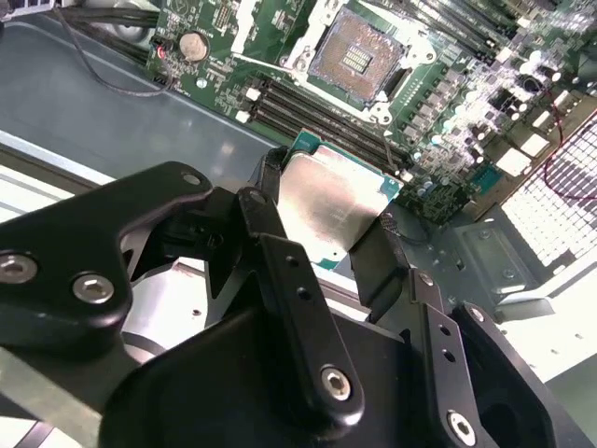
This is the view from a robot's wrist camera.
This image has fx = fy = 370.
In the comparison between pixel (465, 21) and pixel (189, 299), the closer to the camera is pixel (465, 21).
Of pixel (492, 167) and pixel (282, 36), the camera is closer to pixel (282, 36).
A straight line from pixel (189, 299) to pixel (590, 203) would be 38.6 cm long.
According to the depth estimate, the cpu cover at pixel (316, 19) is 25.9 cm from the camera.
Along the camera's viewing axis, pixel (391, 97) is 29.4 cm out.
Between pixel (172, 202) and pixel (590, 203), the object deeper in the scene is pixel (590, 203).
